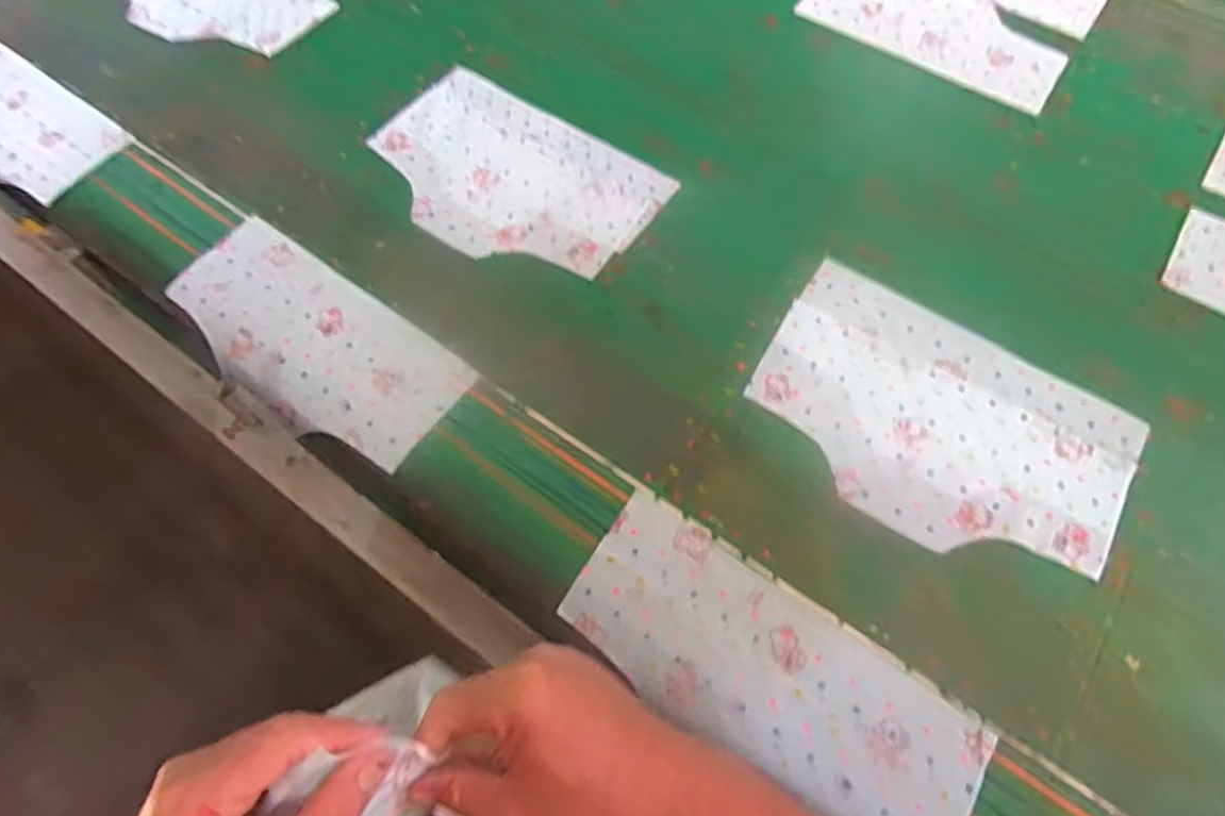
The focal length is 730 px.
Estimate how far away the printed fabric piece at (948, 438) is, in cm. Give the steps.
Edges: (766, 349), (1117, 530)
Actual span ≈ 36.2 cm
Apparent span = √((1117 - 766)² + (530 - 349)²) = 395 px
Distance from the camera = focal length · actual span / apparent span = 730 · 36.2 / 395 = 66.9 cm
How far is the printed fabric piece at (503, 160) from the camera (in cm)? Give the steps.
Edges: (387, 123), (626, 250)
Actual span ≈ 30.6 cm
Apparent span = √((626 - 387)² + (250 - 123)²) = 271 px
Distance from the camera = focal length · actual span / apparent span = 730 · 30.6 / 271 = 82.4 cm
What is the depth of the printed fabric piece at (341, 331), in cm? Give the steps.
Edges: (192, 263), (428, 432)
Actual span ≈ 28.8 cm
Apparent span = √((428 - 192)² + (432 - 263)²) = 290 px
Distance from the camera = focal length · actual span / apparent span = 730 · 28.8 / 290 = 72.5 cm
